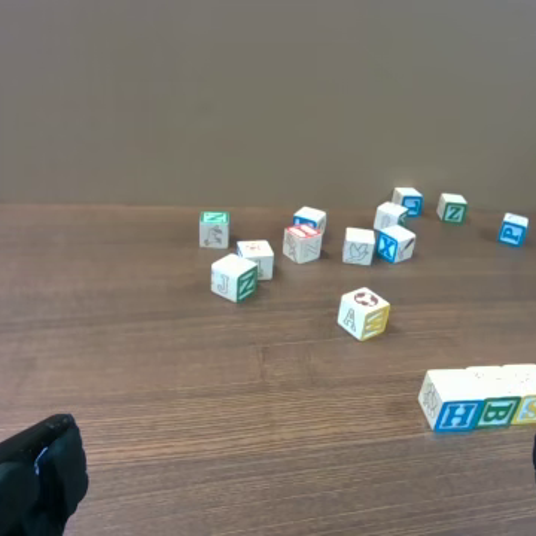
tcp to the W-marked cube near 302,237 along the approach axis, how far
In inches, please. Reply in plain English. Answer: The approach depth from the fingertips to the W-marked cube near 302,237 is about 15.5 inches.
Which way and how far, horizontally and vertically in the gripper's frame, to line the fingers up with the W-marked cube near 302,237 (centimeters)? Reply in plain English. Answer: To line the gripper up with the W-marked cube near 302,237 in its own frame, it should move 1.6 centimeters left and 11.8 centimeters down.
